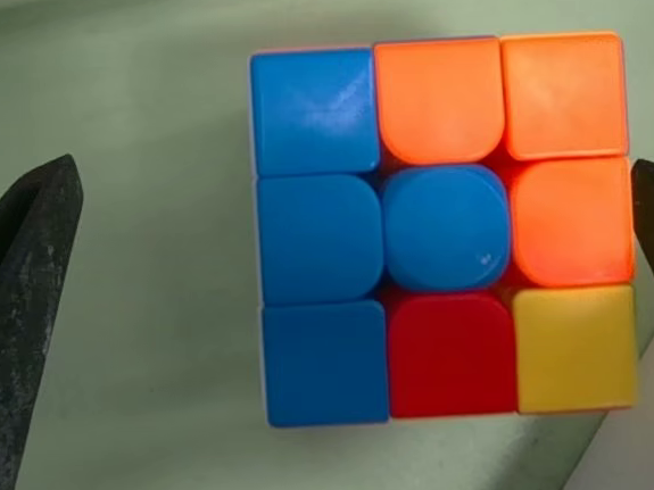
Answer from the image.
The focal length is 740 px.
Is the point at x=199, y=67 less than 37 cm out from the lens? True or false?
true
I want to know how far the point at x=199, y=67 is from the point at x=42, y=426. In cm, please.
9 cm
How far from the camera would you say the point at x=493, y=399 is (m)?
Roughly 0.11 m from the viewpoint.
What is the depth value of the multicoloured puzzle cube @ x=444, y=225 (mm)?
The camera is 108 mm from the multicoloured puzzle cube @ x=444, y=225.
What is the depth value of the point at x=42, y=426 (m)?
That's 0.16 m.
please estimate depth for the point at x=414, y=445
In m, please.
Around 0.17 m.
